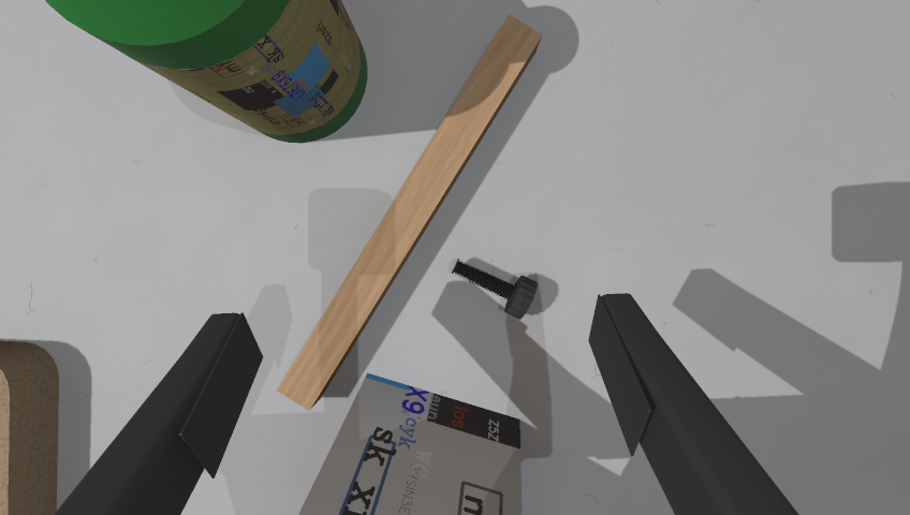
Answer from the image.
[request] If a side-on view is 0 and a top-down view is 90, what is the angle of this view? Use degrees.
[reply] 89°
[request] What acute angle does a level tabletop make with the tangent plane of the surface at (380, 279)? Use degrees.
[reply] 0°
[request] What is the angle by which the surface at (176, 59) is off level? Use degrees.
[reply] 90°
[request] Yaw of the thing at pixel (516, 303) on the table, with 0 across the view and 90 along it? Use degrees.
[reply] 25°
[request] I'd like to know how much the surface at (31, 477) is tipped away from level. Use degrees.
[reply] 90°
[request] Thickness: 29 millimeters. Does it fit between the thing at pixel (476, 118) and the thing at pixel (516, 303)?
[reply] nope
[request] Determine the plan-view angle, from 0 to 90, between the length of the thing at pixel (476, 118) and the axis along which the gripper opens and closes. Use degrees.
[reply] 55°
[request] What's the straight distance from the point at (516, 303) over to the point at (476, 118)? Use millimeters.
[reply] 84 millimeters
